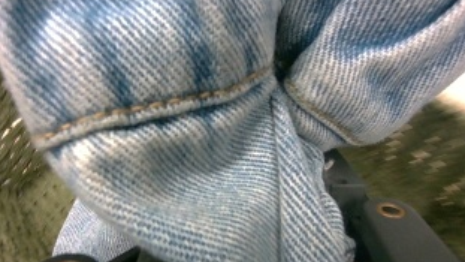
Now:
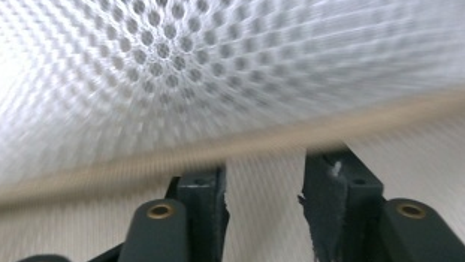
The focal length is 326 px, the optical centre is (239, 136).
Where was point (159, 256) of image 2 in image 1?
on the gripper
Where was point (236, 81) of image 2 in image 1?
out of view
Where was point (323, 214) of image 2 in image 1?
on the gripper
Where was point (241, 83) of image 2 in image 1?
out of view
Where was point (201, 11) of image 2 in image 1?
out of view
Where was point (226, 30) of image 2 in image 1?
out of view
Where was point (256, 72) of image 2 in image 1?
out of view
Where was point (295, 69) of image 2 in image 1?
out of view
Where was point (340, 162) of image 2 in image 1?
on the gripper
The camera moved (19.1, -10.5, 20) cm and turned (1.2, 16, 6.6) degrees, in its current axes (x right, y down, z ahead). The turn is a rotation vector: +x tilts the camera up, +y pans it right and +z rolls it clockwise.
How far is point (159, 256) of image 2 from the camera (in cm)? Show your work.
In image 1: it moves with the camera, so can't triangulate
Depth by eye: about 5.9 cm
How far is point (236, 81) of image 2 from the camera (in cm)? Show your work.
In image 1: out of view, so can't triangulate
Depth by eye: about 12.3 cm
